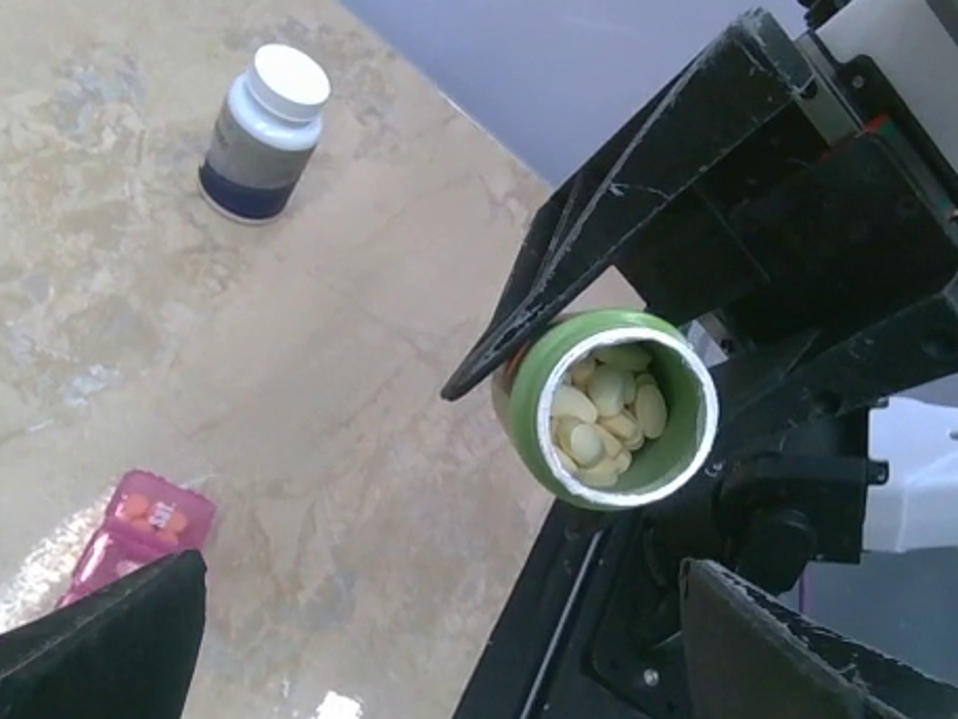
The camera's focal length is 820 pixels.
Quick check: the white cap wider than 50 millimetres?
no
For my lab report, what is the width of the bottle @ column 268, row 128? A rough figure will do.
about 46 millimetres
how big is the bottle @ column 268, row 128 lengthwise
A rough figure will do.
about 94 millimetres
